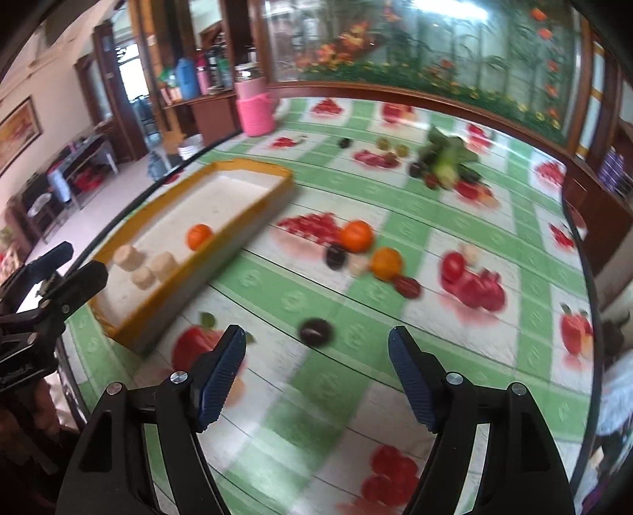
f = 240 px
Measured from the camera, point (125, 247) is 10.1 inches away.
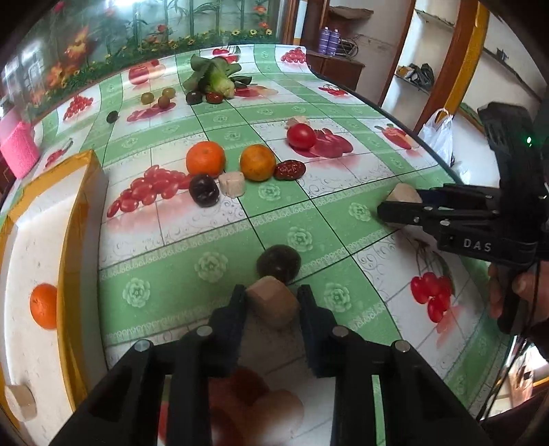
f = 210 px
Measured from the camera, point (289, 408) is 3.6 inches away.
